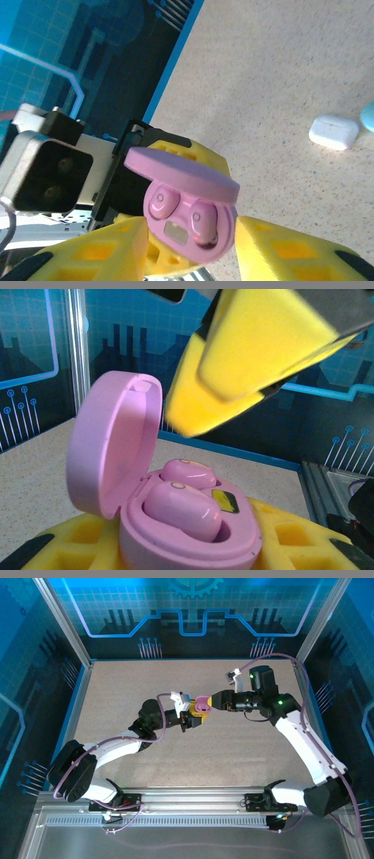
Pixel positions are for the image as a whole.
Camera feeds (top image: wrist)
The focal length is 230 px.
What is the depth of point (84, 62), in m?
0.663
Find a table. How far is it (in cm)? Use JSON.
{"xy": [280, 70], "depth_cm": 43.8}
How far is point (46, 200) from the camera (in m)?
0.130
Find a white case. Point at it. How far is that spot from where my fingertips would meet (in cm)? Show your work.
Where the fingertips would meet: pixel (191, 228), depth ≈ 9.3 cm
White case: pixel (334, 131), depth ≈ 32.1 cm
Forward = object depth - fingertip depth = 32.1 - 9.3 = 22.8 cm
Right of the fingertips ≈ 20.5 cm
Down from the fingertips ≈ -5.1 cm
Distance = sqrt(forward^2 + right^2 + down^2) = sqrt(22.8^2 + 20.5^2 + (-5.1)^2) = 31.1 cm
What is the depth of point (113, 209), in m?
0.157
